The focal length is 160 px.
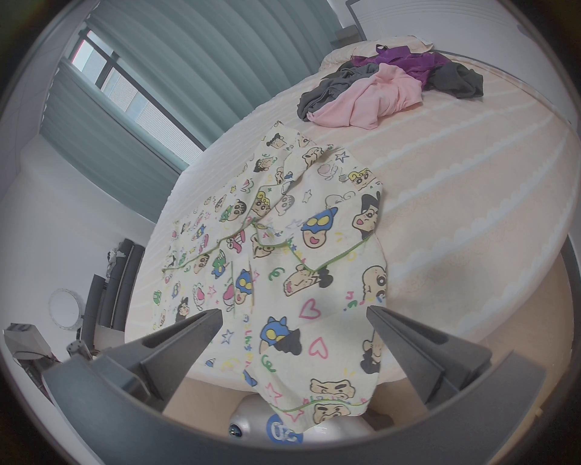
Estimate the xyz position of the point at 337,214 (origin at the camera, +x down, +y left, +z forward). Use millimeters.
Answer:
(-21, -55, 176)

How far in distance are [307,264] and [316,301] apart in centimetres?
4.3

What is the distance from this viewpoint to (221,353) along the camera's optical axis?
0.178 metres

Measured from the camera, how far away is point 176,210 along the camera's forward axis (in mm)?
679

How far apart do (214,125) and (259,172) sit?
1499mm

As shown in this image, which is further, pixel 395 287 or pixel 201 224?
pixel 201 224

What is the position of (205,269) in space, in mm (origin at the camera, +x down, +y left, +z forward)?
(75, 169, 286)

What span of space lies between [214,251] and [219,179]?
1.088 ft

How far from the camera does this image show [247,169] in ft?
1.257

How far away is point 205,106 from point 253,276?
1730 millimetres

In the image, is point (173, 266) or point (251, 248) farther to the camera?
point (173, 266)

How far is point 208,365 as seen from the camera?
17.8cm

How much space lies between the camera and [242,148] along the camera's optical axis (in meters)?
0.570

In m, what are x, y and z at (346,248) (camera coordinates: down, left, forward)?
(0.017, -0.062, 0.164)

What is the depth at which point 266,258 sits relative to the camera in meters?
0.213

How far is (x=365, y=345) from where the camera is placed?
0.112 metres

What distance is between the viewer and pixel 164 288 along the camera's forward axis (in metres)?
0.367

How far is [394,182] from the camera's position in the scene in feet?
0.586

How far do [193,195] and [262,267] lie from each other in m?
0.606

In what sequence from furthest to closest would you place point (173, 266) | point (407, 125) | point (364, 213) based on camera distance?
point (173, 266)
point (407, 125)
point (364, 213)

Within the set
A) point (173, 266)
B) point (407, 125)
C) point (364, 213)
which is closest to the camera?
point (364, 213)

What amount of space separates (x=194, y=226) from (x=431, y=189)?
550 mm
